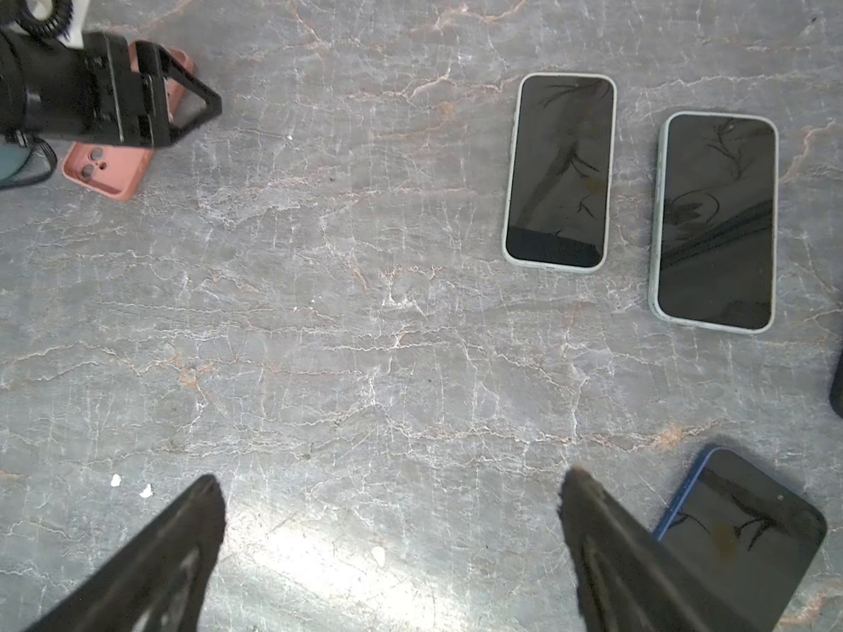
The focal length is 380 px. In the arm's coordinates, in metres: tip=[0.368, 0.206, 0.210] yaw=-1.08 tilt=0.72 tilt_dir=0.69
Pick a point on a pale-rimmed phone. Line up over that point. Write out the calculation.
Pale-rimmed phone: pixel (558, 174)
Spot straight below the gripper: (431, 417)
Offset right in the image ≈ 0.104 m
Offset up in the image ≈ 0.169 m
Image right, in the arm's axes = (cos(yaw), sin(yaw)) = (cos(-1.08), sin(-1.08)) = (0.471, -0.882)
Image up, in the arm's axes = (-sin(yaw), cos(yaw)) = (0.882, 0.471)
Move = offset right × image right + offset up × image up = 0.104 × (0.471, -0.882) + 0.169 × (0.882, 0.471) = (0.198, -0.012) m
Goal = tip + move = (0.368, 0.206) + (0.198, -0.012) = (0.566, 0.194) m
Length of the move = √(0.198² + (-0.012)²) = 0.198 m
Lined up to begin with (within 0.02 m)? 0.198 ≥ 0.02, so no
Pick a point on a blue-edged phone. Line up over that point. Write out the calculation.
Blue-edged phone: pixel (749, 532)
Spot straight below the gripper: (431, 417)
Offset right in the image ≈ 0.196 m
Offset up in the image ≈ -0.063 m
Image right, in the arm's axes = (cos(yaw), sin(yaw)) = (cos(-1.08), sin(-1.08)) = (0.471, -0.882)
Image up, in the arm's axes = (-sin(yaw), cos(yaw)) = (0.882, 0.471)
Move = offset right × image right + offset up × image up = 0.196 × (0.471, -0.882) + (-0.063) × (0.882, 0.471) = (0.037, -0.203) m
Goal = tip + move = (0.368, 0.206) + (0.037, -0.203) = (0.405, 0.003) m
Length of the move = √(0.037² + (-0.203)²) = 0.206 m
Lined up to begin with (within 0.02 m)? 0.206 ≥ 0.02, so no
